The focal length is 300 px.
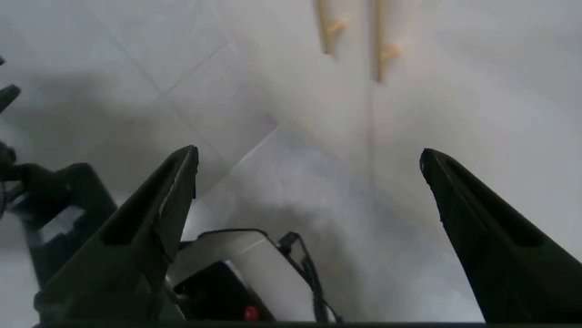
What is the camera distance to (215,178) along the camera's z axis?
0.974m

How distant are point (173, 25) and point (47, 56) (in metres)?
0.228

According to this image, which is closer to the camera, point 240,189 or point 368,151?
point 368,151

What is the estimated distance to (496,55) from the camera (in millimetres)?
236

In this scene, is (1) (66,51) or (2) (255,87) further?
(2) (255,87)

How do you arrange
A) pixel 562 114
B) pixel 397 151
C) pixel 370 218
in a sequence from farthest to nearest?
1. pixel 370 218
2. pixel 397 151
3. pixel 562 114

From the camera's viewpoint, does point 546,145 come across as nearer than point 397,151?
Yes

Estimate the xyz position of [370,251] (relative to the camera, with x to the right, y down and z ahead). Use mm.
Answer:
(214, 237, 790)

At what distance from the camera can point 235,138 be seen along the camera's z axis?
92.2cm

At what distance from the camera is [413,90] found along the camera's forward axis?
0.346 meters

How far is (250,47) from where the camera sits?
0.660 metres

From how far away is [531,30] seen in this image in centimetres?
20.4

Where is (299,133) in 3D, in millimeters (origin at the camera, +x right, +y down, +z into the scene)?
(27, -87, 868)

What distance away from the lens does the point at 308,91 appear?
0.590 metres

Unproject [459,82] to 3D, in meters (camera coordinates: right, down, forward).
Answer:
(0.163, -0.078, 0.284)

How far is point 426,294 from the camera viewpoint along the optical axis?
2.313 ft

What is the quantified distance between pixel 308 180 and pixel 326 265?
261 mm

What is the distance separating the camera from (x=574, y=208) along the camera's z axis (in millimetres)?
287

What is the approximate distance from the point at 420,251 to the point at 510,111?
0.573m

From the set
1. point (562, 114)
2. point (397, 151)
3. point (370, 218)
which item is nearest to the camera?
point (562, 114)

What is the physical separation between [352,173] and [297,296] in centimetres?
32.6

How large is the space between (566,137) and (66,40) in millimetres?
704

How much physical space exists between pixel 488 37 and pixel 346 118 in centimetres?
32.1
